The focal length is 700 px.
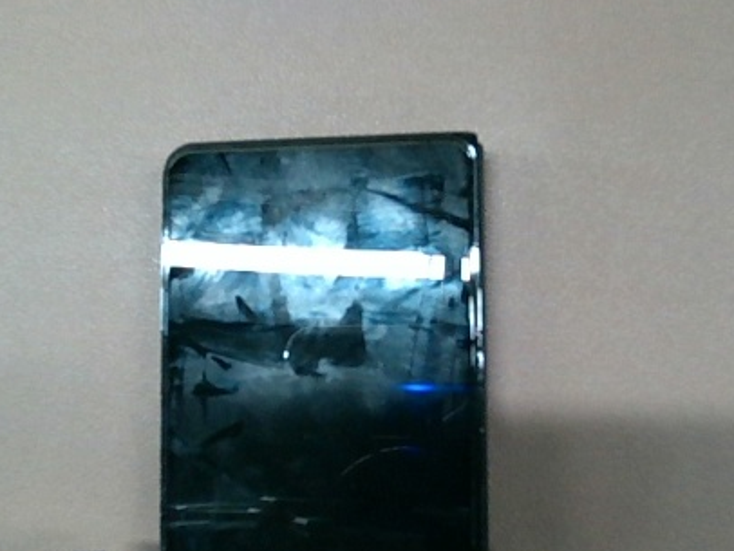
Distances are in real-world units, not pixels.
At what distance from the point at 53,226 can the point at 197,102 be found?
48mm

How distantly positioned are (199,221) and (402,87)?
57mm

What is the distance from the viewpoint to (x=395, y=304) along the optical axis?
0.153 metres

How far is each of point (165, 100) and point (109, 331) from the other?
0.059 meters

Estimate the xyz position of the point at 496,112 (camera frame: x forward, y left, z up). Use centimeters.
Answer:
(16.7, -3.0, 3.8)

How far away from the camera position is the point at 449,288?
0.500 feet

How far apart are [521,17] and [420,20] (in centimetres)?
2.4

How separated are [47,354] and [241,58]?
0.087 meters

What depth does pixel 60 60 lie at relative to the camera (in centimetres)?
17.9

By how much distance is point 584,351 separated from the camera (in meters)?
0.160

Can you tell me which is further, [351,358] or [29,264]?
[29,264]

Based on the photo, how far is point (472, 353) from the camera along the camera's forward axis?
0.151m

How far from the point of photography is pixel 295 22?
0.174 meters

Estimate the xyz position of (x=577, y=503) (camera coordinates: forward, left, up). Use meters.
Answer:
(0.156, -0.048, -0.052)

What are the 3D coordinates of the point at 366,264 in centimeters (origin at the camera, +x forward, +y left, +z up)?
(15.5, 0.0, 0.2)

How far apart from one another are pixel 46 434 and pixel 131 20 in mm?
105

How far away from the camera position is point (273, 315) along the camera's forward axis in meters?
0.156

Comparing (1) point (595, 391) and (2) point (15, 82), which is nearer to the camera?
(1) point (595, 391)

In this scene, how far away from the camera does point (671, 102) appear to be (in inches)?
6.43

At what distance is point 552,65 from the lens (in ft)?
0.547

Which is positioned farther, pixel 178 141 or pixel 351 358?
pixel 178 141
